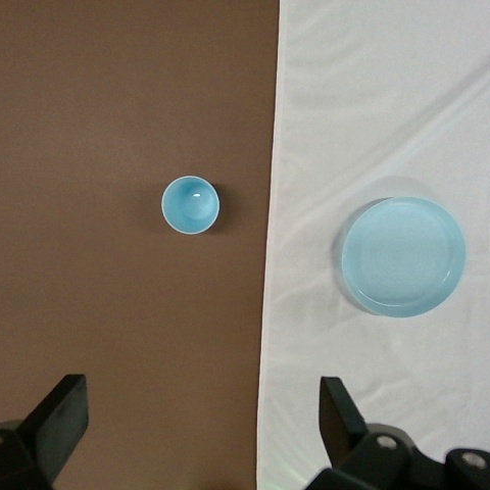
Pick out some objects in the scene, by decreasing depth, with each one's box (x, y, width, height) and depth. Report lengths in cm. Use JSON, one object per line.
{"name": "light blue plate", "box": [341, 197, 124, 120], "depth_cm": 60.2}
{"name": "light blue cup", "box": [161, 176, 58, 59], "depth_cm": 58.7}

